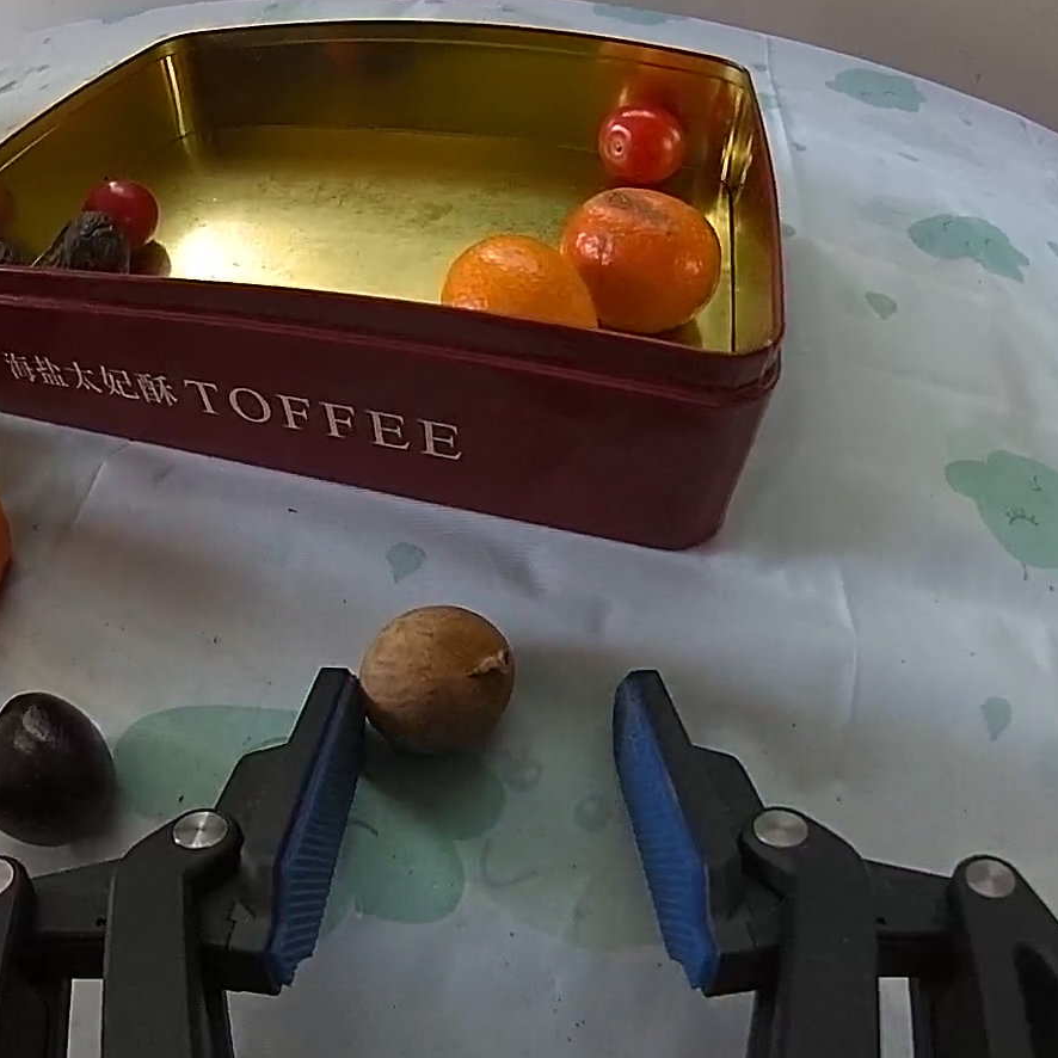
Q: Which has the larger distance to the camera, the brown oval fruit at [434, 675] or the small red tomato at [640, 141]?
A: The small red tomato
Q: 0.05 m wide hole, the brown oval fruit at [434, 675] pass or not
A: Yep
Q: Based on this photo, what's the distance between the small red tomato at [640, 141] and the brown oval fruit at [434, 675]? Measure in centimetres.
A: 20.0 cm
